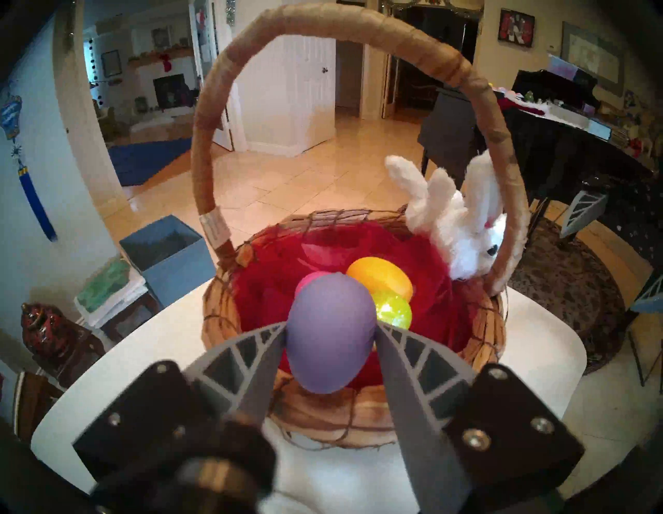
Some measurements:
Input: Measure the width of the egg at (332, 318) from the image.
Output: 4.2 centimetres
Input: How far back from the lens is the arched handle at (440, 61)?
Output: 9.2 centimetres
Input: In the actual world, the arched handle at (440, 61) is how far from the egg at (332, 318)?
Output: 11.9 centimetres
